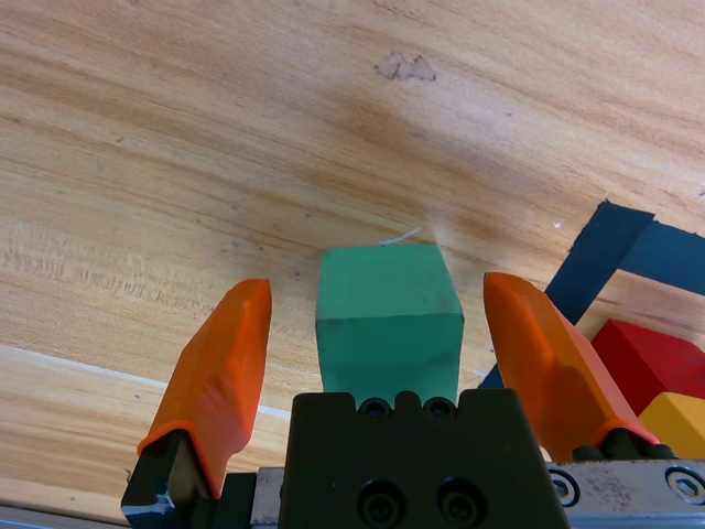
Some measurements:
- Quick check: width of the teal-green cube?
A. 20 mm B. 72 mm C. 38 mm
- C
- Tell me the distance from the viewpoint to the teal-green cube.
A. 239 mm B. 26 mm C. 55 mm D. 114 mm
- D
